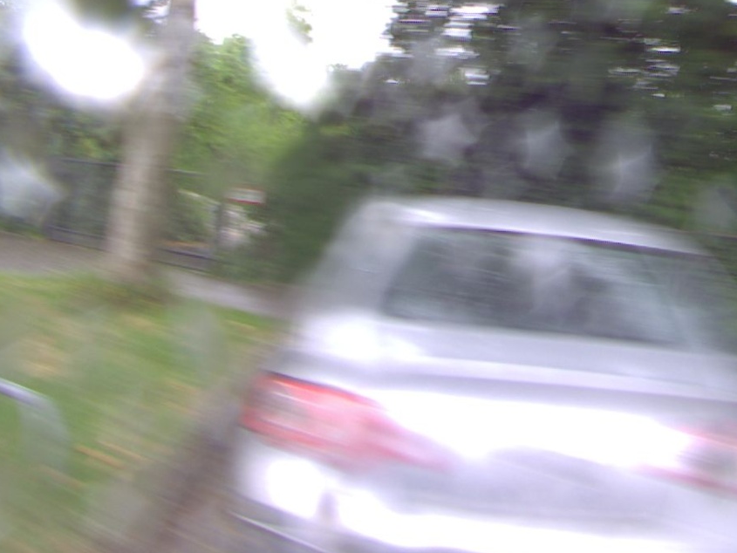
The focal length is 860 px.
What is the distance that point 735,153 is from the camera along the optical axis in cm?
830

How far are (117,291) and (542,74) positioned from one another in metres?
4.39

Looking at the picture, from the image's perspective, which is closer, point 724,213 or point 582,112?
point 582,112

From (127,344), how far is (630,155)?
5.19 m

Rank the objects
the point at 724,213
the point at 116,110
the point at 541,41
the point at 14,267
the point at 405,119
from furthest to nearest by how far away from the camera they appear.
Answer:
1. the point at 116,110
2. the point at 14,267
3. the point at 405,119
4. the point at 724,213
5. the point at 541,41

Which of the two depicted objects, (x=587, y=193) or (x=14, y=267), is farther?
(x=14, y=267)

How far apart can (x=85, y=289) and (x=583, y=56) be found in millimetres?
5377

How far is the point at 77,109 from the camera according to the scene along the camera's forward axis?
52.1 feet

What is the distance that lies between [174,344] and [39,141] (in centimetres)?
1074

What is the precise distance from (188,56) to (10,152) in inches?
363

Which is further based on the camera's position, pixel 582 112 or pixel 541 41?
pixel 582 112

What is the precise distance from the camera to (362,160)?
1097 centimetres

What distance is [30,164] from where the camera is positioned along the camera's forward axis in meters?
15.6

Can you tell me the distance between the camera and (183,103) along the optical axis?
25.5ft

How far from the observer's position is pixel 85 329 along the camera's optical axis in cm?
693

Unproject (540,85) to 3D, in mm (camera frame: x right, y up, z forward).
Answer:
(1702, 1816, 8271)

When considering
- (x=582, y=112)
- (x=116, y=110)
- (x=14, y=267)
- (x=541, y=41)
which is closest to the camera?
(x=541, y=41)

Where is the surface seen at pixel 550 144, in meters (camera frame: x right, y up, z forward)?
(2.02, 1.40, 9.28)

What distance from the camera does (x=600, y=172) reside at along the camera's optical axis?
8.82 metres

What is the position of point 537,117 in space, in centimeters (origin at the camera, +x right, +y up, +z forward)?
(182, 163, 897)

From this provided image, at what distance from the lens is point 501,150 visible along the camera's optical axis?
9.65 m

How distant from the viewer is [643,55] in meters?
9.18

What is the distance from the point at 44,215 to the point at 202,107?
4.46 meters
